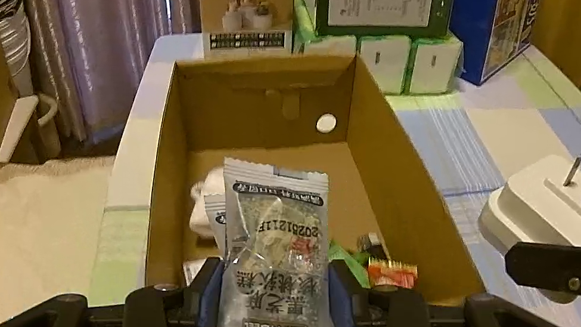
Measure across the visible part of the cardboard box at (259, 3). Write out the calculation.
Actual size ≈ 13.2 cm
Edge pixels: (200, 5), (293, 2)
Size in the image = √((293 - 200)² + (5 - 2)²) = 93 px
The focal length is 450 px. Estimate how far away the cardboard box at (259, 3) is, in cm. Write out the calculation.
Distance from the camera = focal length × actual size / size in the image = 450 × 13.2 / 93 = 63.9 cm
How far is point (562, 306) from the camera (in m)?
0.377
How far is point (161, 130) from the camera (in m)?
0.383
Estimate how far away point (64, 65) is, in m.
1.590
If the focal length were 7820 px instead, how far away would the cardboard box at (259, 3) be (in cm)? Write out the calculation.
Distance from the camera = focal length × actual size / size in the image = 7820 × 13.2 / 93 = 1109.9 cm
